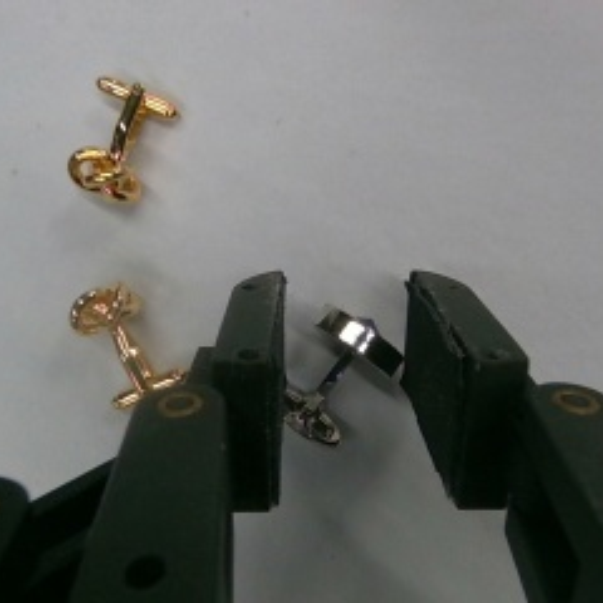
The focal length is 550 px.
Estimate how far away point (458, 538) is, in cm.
11.2
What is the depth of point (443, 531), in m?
0.112
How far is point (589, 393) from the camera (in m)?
0.071
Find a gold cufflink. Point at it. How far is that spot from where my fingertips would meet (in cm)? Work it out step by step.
Where the fingertips would meet: pixel (358, 333), depth: about 11.2 cm
Gold cufflink: pixel (99, 172), depth: about 10.9 cm
Ahead = object depth - fingertip depth = 10.9 - 11.2 = -0.3 cm
Right of the fingertips: about -5.2 cm
Down from the fingertips: about -3.2 cm
Straight-line distance = sqrt(ahead^2 + right^2 + down^2) = sqrt((-0.3)^2 + (-5.2)^2 + (-3.2)^2) = 6.1 cm
